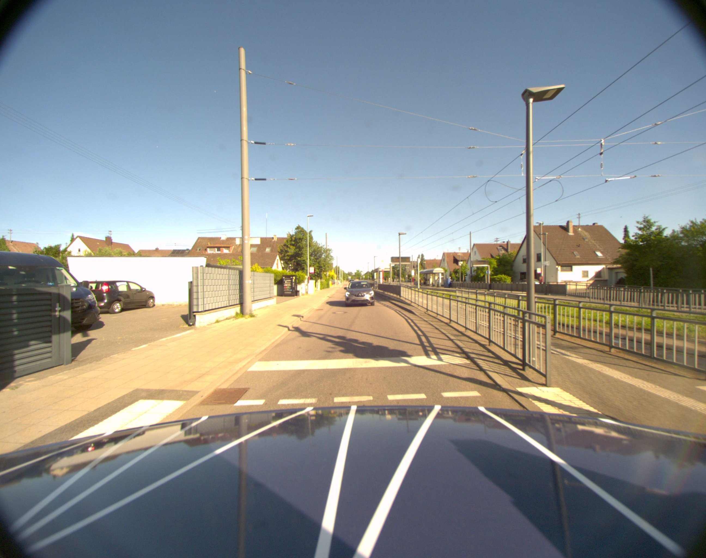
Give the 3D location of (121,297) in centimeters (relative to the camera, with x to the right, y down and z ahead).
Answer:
(-1073, 74, 1141)

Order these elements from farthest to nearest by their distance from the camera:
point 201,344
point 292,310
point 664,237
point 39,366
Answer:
point 664,237 > point 292,310 > point 201,344 > point 39,366

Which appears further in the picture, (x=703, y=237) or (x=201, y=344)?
(x=703, y=237)

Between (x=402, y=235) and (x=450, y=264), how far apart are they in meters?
59.9

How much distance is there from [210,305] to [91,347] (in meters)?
2.89

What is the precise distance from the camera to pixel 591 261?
34467 millimetres

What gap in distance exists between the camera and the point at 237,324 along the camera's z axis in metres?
9.00

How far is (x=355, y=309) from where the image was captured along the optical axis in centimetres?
1433

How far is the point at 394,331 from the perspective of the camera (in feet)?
26.3

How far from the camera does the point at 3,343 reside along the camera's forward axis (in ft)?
11.6

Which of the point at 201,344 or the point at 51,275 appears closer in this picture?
the point at 201,344

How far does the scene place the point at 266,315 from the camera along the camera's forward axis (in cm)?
1131

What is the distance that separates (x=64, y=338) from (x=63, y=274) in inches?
209

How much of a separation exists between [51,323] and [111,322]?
720 centimetres

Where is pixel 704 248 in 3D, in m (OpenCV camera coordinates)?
(25.32, -2.38, 17.95)

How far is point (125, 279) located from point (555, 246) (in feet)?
159

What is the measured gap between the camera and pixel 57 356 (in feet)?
13.7

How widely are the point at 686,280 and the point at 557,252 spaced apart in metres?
18.6

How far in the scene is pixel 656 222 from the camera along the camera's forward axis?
17.0 m

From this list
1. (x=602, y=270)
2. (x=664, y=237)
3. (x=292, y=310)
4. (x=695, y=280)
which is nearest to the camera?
(x=292, y=310)

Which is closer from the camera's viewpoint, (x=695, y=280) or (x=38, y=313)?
(x=38, y=313)

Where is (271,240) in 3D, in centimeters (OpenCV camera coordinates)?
(-1705, -851, 5079)

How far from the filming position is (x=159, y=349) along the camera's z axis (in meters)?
5.80
